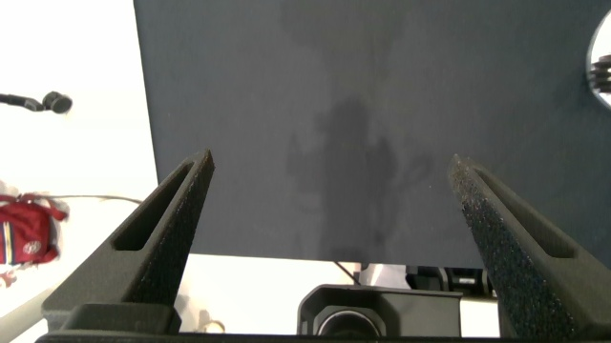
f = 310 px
Operator: Q: distance between the spot at (596,292) and the spot at (235,128)? Report lengths in cm. Round it.
Robot: 37 cm
Operator: Along the viewing direction, how far away is the spot at (169,295)? Report lengths in cm. Round it.
Robot: 8 cm
Operator: If I'm looking through this camera, how far away is the spot at (584,288)? Report lengths in cm. Round it.
Robot: 7 cm
